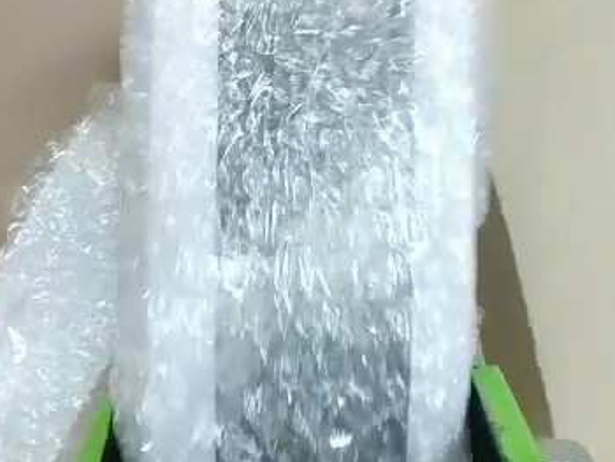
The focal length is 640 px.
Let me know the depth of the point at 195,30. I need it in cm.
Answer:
10.8 cm.
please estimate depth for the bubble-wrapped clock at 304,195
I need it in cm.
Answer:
11.3 cm.
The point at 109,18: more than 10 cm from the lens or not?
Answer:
Yes.
